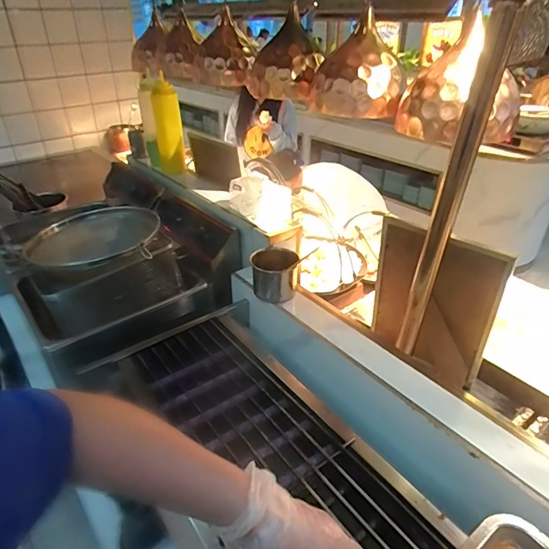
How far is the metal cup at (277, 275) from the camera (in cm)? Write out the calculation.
Endpoints: (274, 246), (274, 304)
Actual size ≈ 11.3 cm
Size in the image = 304 - 246 = 58 px
Focal length ≈ 420 px
Distance from the camera = focal length × actual size / size in the image = 420 × 11.3 / 58 = 81.8 cm
